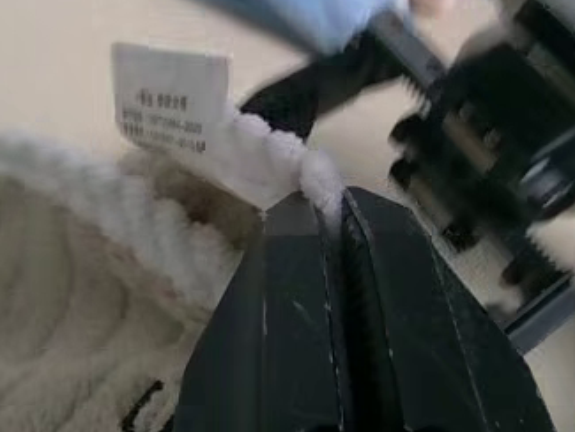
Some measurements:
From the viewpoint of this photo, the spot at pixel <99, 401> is 0.107 metres away.
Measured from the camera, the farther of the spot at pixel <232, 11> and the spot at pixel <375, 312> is the spot at pixel <232, 11>.
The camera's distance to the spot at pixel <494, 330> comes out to 0.070 metres.
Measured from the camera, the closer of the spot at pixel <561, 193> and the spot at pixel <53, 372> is the spot at pixel <53, 372>.
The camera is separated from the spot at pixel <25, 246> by 0.133 metres.
